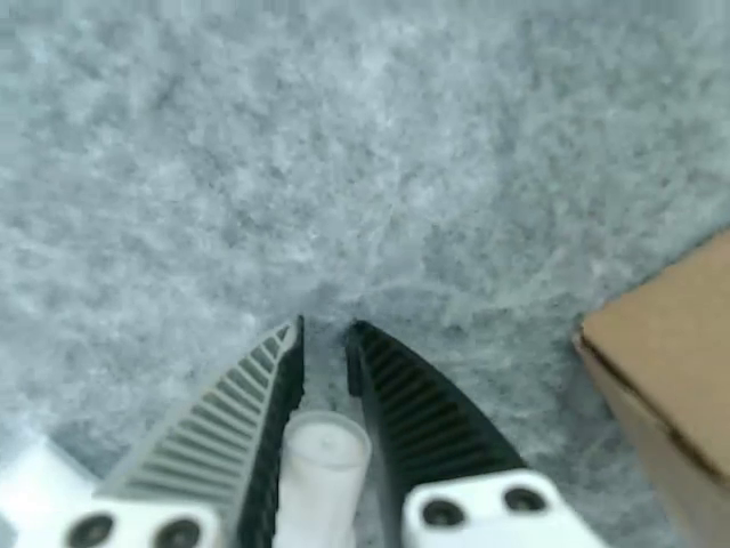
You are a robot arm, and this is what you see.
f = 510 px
When the surface at (x=441, y=384) and the surface at (x=123, y=488) are compared by distance to the camera, the closer is the surface at (x=123, y=488).
Of the surface at (x=257, y=450) and the surface at (x=205, y=522), the one nearer the lens is the surface at (x=205, y=522).
From the viewpoint of this photo, the surface at (x=469, y=428) is 9.1 centimeters away.
From the lens, the surface at (x=461, y=514) is about 7.4 centimeters away.
